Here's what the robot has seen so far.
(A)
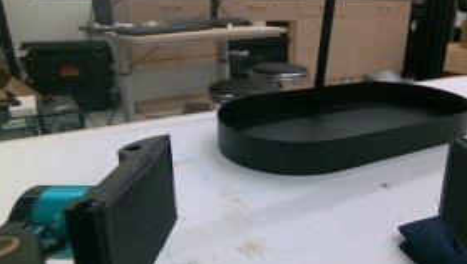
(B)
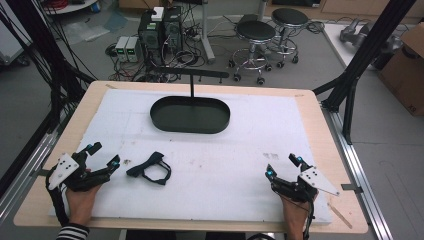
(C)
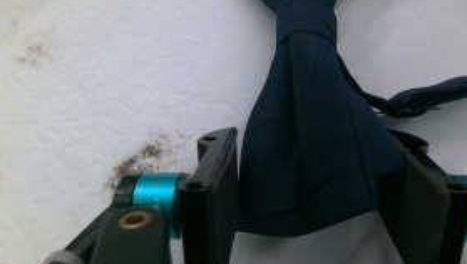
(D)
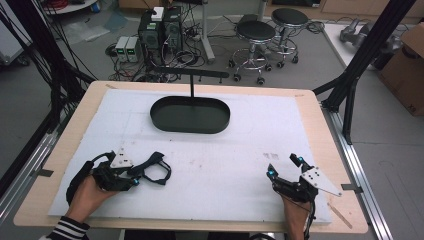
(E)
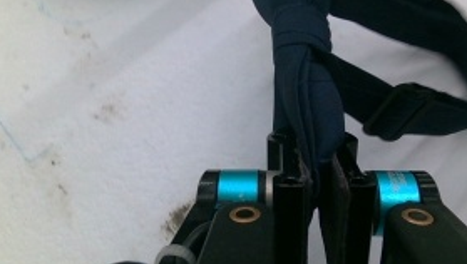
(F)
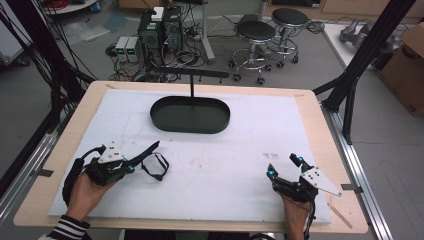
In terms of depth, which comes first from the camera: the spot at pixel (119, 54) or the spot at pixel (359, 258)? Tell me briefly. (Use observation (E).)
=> That's the spot at pixel (359, 258).
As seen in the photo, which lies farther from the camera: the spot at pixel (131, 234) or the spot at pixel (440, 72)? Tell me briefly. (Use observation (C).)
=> It's the spot at pixel (440, 72).
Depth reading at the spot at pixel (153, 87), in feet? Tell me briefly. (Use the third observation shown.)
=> Somewhere near 0.5 feet.
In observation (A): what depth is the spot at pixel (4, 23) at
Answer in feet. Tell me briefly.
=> Depth: 8.0 feet.
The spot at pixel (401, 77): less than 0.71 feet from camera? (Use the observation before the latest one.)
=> Yes.
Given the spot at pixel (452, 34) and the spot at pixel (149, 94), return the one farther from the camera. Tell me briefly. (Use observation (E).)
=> The spot at pixel (149, 94) sits farther back.
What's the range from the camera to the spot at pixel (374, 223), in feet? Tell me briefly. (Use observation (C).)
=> About 0.3 feet from the camera.
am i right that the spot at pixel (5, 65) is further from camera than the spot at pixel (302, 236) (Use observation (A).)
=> Yes.
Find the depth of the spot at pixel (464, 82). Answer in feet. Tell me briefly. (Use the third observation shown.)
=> Roughly 0.3 feet from the viewpoint.
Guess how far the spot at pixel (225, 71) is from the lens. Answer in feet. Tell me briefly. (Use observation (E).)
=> I'd say 0.6 feet.
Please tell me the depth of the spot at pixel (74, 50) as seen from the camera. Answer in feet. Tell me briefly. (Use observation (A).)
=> 8.5 feet.
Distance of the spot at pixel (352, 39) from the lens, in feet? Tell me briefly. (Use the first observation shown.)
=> Its depth is about 10.6 feet.
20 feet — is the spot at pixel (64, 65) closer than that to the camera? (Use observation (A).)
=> Yes.
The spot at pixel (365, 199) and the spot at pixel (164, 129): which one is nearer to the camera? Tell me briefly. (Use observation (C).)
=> The spot at pixel (365, 199), by the look of it.
